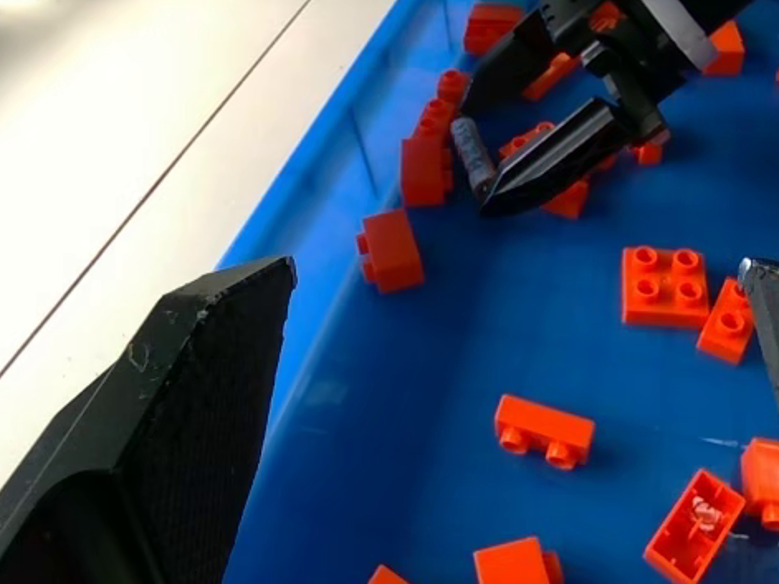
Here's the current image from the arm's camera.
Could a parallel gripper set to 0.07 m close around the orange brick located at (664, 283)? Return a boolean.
true
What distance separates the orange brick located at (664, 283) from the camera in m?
That's 0.238 m.
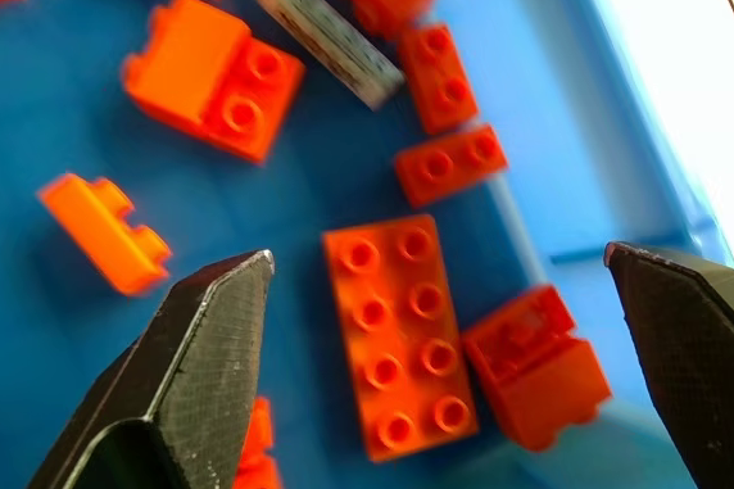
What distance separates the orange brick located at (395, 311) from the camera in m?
That's 0.136 m.
